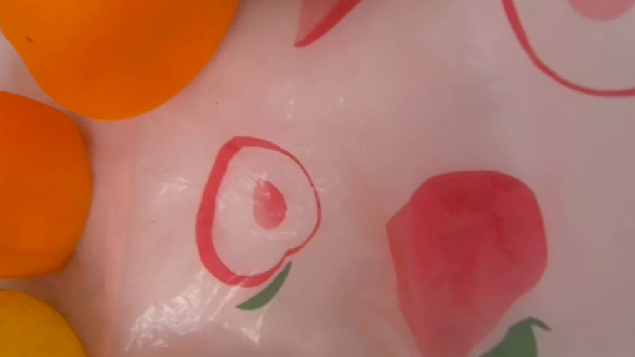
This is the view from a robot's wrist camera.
- To pick up the red-outlined fruit motif at pixel <260, 213>, how wide is it across? (in centimetres)
- 4.0 cm
- Find the depth of the red-outlined fruit motif at pixel <260, 213>. (in centimetres)
- 16.5 cm
